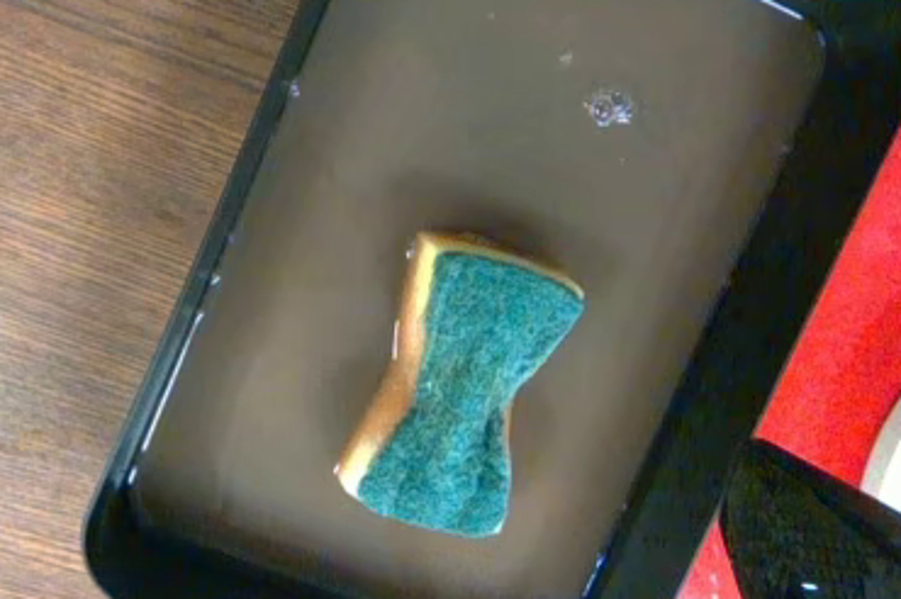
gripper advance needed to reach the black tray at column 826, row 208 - 16.2 cm
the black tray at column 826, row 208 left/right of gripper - Right
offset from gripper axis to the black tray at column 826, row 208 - 16.1 cm to the right and 4.2 cm down
